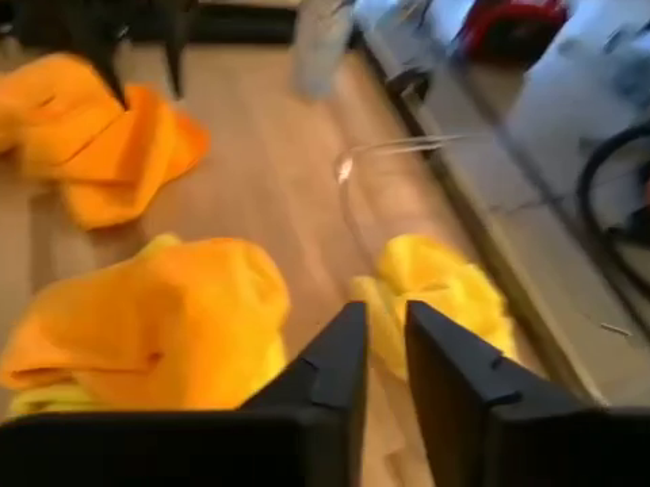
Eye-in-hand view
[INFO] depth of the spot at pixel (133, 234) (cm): 39.5
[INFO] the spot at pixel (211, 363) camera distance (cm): 25.1
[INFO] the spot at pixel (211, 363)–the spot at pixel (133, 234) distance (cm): 19.3
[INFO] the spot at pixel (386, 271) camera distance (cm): 40.3
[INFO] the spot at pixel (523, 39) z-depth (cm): 248.3
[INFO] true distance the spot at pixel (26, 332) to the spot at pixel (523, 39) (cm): 285.7
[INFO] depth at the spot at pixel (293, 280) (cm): 40.3
